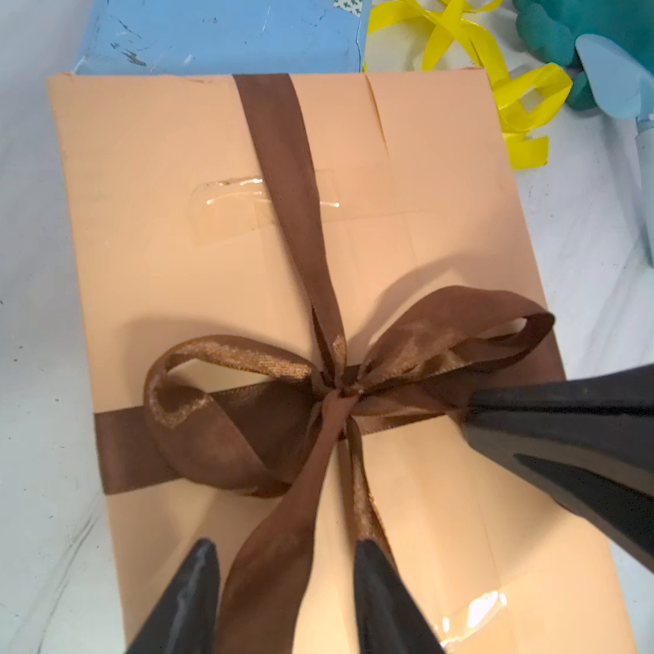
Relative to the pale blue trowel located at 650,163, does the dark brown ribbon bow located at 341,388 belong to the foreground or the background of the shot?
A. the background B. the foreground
B

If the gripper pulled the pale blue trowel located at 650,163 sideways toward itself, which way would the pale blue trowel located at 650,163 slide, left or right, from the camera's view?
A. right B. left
B

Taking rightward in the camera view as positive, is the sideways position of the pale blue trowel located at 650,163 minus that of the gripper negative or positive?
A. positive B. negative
A

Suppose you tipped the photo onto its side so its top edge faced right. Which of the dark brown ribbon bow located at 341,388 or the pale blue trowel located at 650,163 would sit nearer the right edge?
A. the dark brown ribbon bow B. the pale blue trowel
B

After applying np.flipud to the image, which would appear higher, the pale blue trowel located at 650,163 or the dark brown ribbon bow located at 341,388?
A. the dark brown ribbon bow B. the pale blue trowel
A

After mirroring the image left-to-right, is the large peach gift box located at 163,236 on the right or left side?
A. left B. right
B

